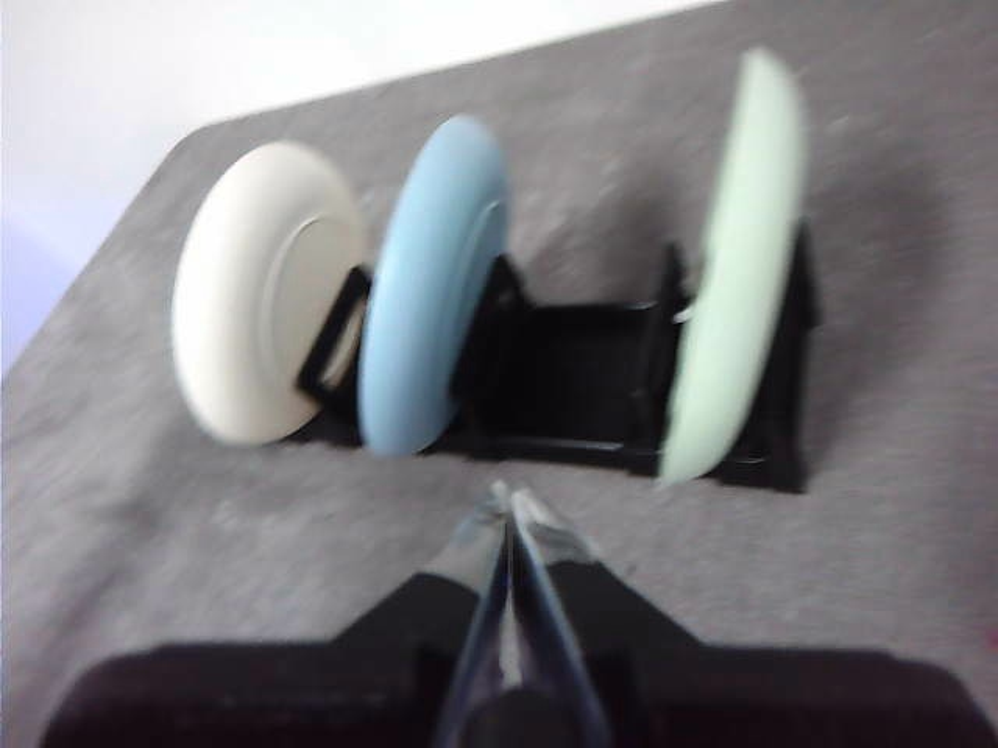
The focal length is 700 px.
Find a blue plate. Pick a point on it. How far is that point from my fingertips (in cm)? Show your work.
Where the fingertips would meet: at (510, 507), depth ≈ 13.4 cm
Blue plate: at (445, 240), depth ≈ 32.2 cm
Ahead = object depth − fingertip depth = 32.2 − 13.4 = 18.8 cm
Right of the fingertips ≈ -3.0 cm
Down from the fingertips ≈ -8.6 cm
Total distance = √(ahead² + right² + down²) = √(18.8² + (-3.0)² + (-8.6)²) = 20.9 cm
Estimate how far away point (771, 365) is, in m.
0.31
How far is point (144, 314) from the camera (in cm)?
75.5
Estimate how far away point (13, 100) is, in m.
0.95
